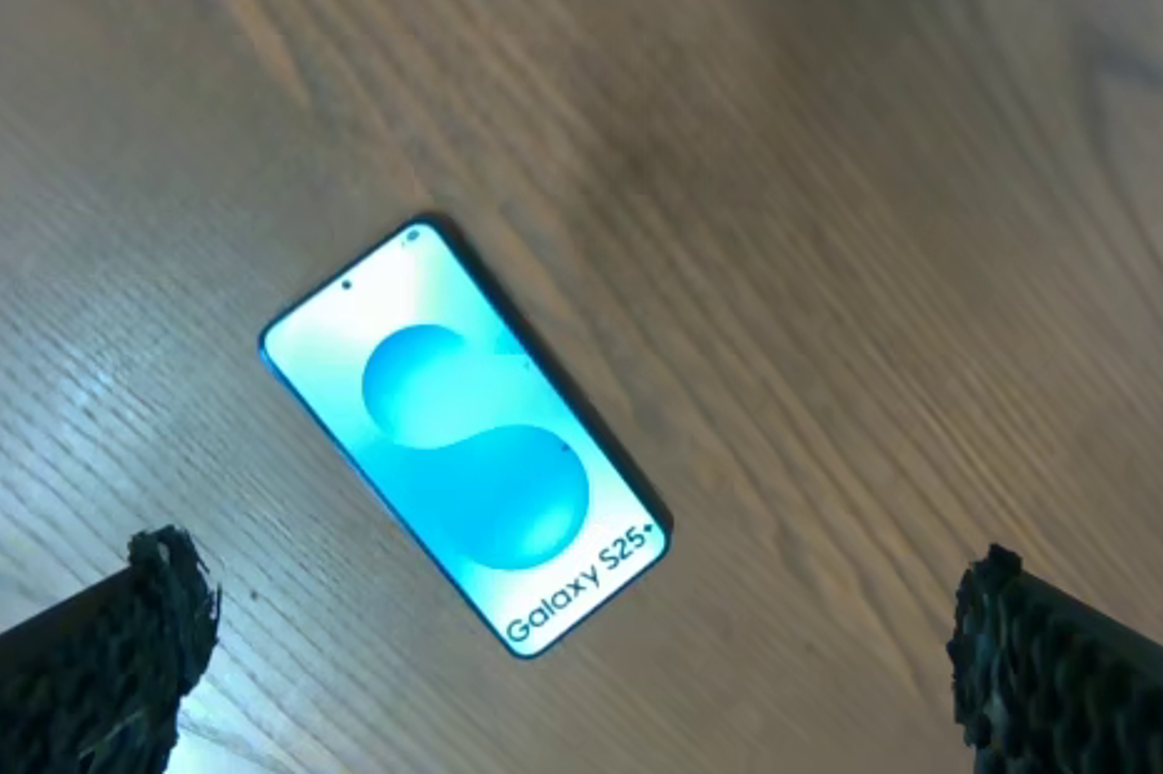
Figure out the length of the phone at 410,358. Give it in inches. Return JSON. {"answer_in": 6.1}
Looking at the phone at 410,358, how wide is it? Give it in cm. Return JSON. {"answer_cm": 7.9}
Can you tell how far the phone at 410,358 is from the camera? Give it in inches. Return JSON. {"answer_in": 11.2}
